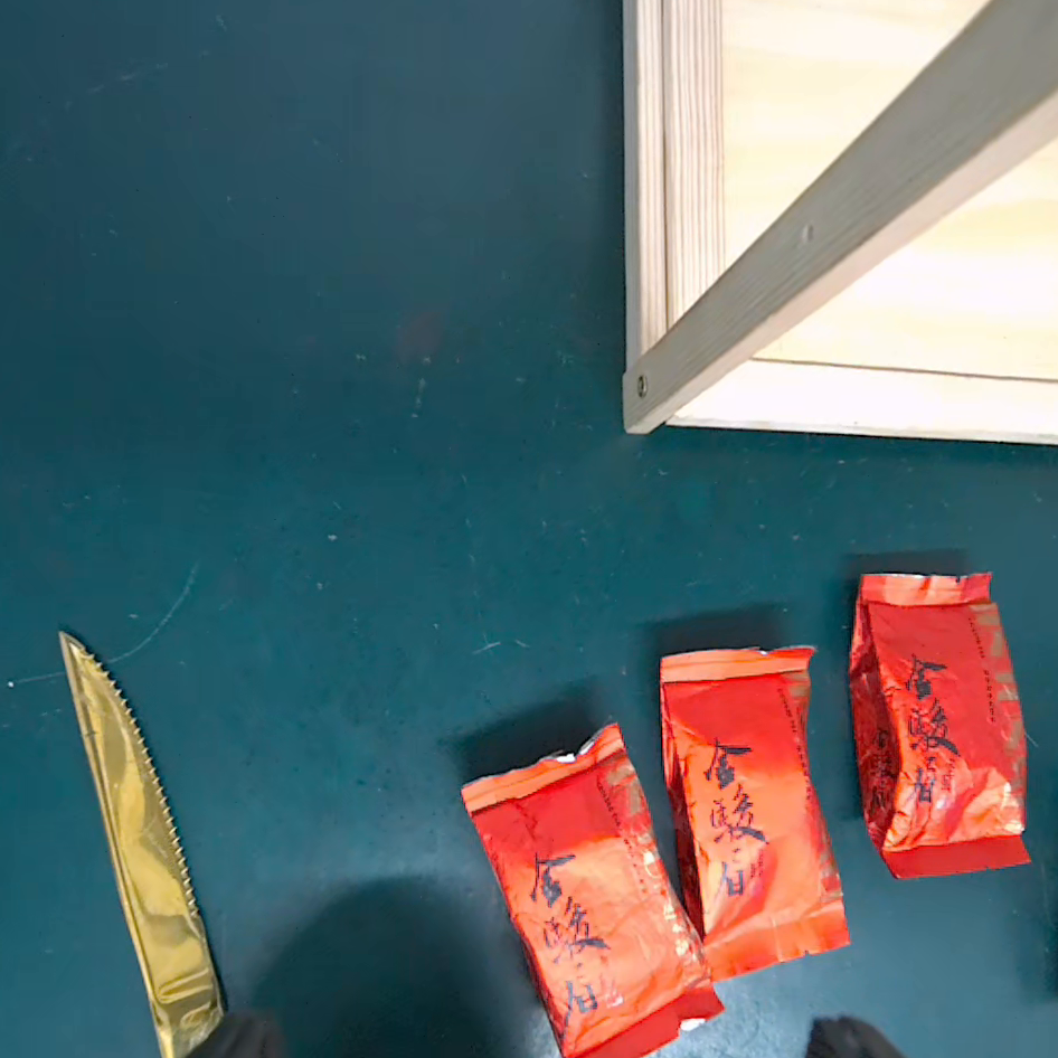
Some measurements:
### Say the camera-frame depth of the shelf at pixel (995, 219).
about 27.3 cm

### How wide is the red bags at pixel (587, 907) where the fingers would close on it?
about 4.8 cm

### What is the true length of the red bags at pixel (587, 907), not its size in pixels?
about 9.3 cm

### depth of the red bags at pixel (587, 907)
about 23.1 cm

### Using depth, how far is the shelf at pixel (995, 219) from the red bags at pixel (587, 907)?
about 27.0 cm

